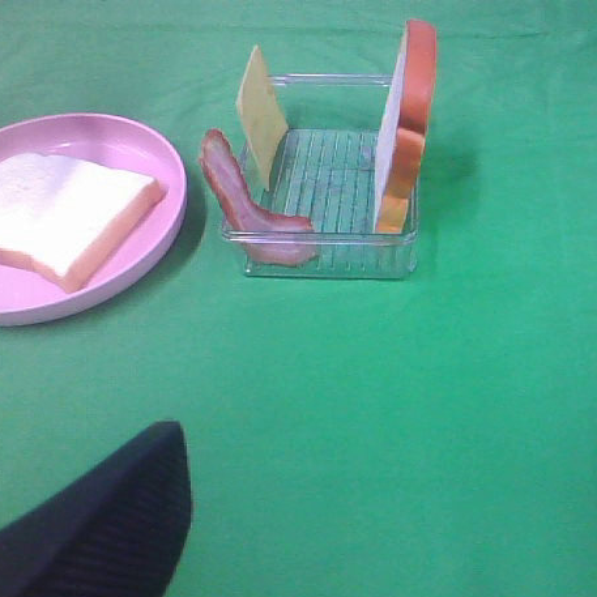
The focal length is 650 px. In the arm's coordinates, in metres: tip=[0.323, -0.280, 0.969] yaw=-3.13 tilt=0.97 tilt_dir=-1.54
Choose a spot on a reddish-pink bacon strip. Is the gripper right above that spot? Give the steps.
Reddish-pink bacon strip: pixel (246, 216)
Going straight down, the gripper lands: below the image
Error right in the image ≈ -0.096 m
Error up in the image ≈ 0.253 m
Image right, in the arm's axes = (cos(yaw), sin(yaw)) = (cos(-3.13), sin(-3.13)) = (-1.000, -0.012)
Image up, in the arm's axes = (-sin(yaw), cos(yaw)) = (0.012, -1.000)
Move = error right × image right + error up × image up = -0.096 × (-1.000, -0.012) + 0.253 × (0.012, -1.000) = (0.099, -0.252) m
New position = tip + move = (0.323, -0.280) + (0.099, -0.252) = (0.422, -0.532) m
Length of the move = √(0.099² + (-0.252)²) = 0.271 m
Lined up (within 0.02 m)? 0.271 ≥ 0.02, so no
